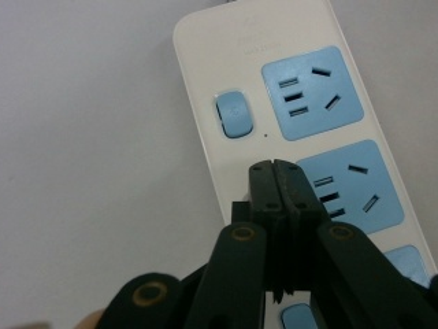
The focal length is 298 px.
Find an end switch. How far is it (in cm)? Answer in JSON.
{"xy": [233, 115], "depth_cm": 12.0}
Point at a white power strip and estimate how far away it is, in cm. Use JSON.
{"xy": [200, 82], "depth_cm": 12.5}
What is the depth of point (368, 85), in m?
0.154
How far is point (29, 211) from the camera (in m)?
0.141
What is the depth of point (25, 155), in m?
0.146
